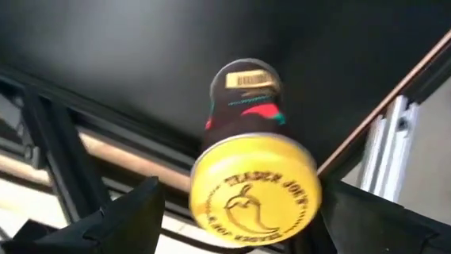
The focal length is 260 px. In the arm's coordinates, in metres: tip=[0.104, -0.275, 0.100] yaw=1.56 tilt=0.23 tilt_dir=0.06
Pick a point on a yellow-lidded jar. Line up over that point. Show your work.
Yellow-lidded jar: at (251, 178)
Spot straight below the gripper: (241, 190)
Offset right in the picture ≈ 0.001 m
Offset up in the picture ≈ 0.019 m
Picture right, in the arm's axes = (cos(yaw), sin(yaw)) = (cos(1.56), sin(1.56)) = (0.011, 1.000)
Picture up, in the arm's axes = (-sin(yaw), cos(yaw)) = (-1.000, 0.011)
Move = offset right × picture right + offset up × picture up = 0.001 × (0.011, 1.000) + 0.019 × (-1.000, 0.011) = (-0.019, 0.001) m
New position = tip + move = (0.104, -0.275) + (-0.019, 0.001) = (0.085, -0.274) m
Length of the move = √((-0.019)² + 0.001²) = 0.019 m
Lined up before the move (within 0.02 m)? 0.019 < 0.02, so yes
